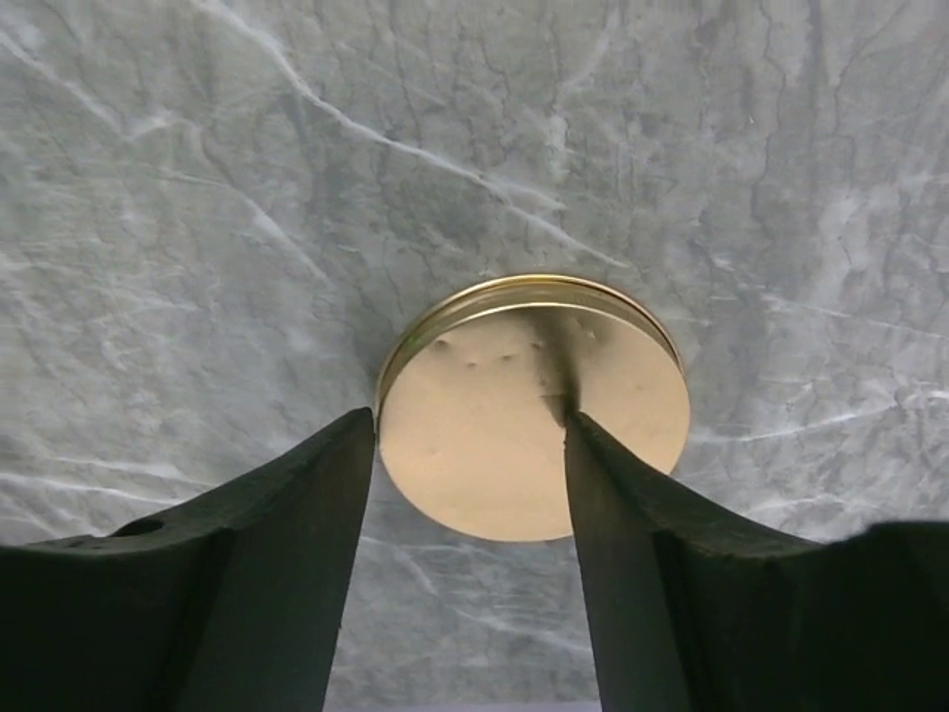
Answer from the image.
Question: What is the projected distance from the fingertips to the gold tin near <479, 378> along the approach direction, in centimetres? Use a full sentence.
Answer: The along-axis distance from the fingertips to the gold tin near <479, 378> works out to 0.5 centimetres.

